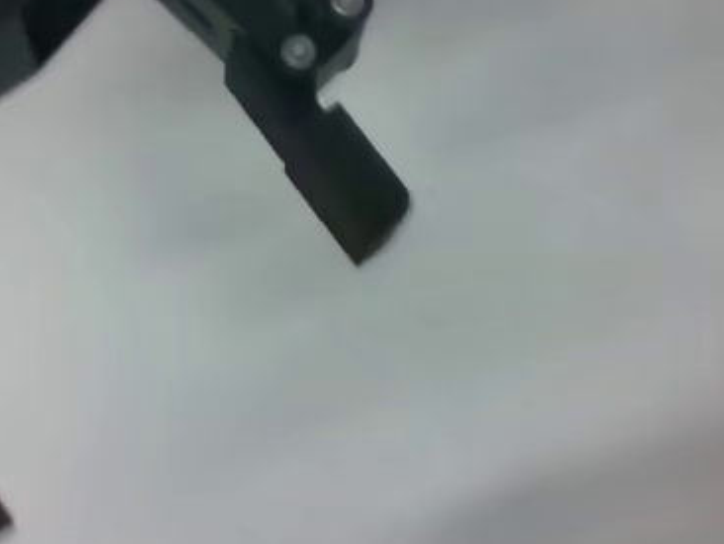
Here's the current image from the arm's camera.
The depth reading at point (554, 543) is ten inches.
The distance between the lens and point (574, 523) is ten inches.
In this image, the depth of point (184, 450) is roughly eleven inches.
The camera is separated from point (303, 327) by eleven inches.
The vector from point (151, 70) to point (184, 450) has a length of four inches.
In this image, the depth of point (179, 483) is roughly ten inches.
